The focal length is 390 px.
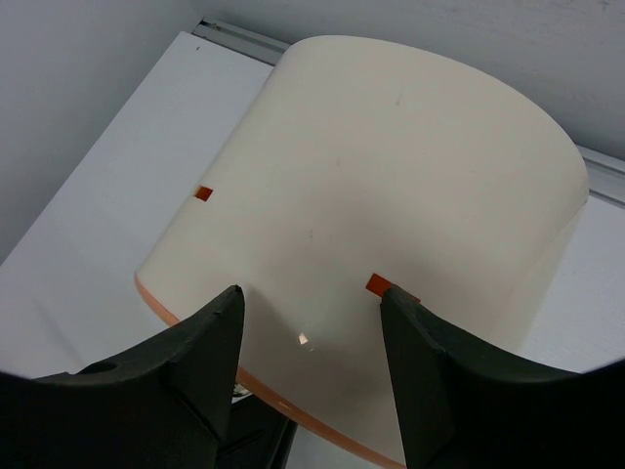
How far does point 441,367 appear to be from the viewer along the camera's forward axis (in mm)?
80

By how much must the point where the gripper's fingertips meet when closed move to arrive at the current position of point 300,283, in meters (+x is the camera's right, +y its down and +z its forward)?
(-0.005, -0.004, 0.004)

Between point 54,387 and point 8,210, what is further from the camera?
point 8,210

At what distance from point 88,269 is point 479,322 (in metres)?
0.564

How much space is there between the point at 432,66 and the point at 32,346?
63.3 cm

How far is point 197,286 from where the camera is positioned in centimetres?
16.6

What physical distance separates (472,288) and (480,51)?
0.334m

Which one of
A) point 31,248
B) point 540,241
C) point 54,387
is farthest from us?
point 31,248

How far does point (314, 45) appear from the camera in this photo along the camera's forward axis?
0.663 feet

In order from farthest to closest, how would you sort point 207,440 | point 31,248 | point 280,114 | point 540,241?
point 31,248 > point 280,114 > point 540,241 > point 207,440

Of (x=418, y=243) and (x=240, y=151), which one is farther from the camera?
(x=240, y=151)

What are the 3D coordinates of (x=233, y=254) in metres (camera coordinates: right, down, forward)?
(-0.037, 0.007, 0.164)

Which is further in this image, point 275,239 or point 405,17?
point 405,17

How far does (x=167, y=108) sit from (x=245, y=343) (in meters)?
0.563

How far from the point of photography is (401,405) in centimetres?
11.7

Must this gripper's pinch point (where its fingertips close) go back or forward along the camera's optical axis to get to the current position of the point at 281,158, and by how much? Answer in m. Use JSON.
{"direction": "forward", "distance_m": 0.027}

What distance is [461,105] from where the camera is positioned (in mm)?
164

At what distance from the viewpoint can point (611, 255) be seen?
1.111 ft

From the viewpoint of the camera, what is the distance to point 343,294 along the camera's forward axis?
0.150 m

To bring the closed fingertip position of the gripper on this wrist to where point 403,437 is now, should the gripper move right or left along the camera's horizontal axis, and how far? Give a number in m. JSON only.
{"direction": "right", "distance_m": 0.028}

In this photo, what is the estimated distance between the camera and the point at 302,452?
1.223 ft

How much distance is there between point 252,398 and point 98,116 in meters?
0.684

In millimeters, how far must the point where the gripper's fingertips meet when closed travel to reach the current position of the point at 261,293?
22

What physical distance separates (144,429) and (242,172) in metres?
0.137

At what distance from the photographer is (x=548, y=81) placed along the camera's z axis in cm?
37.2

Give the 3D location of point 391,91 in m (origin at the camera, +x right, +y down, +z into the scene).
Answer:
(0.032, -0.065, 0.169)

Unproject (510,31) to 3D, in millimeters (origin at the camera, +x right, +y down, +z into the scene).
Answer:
(176, -192, 351)
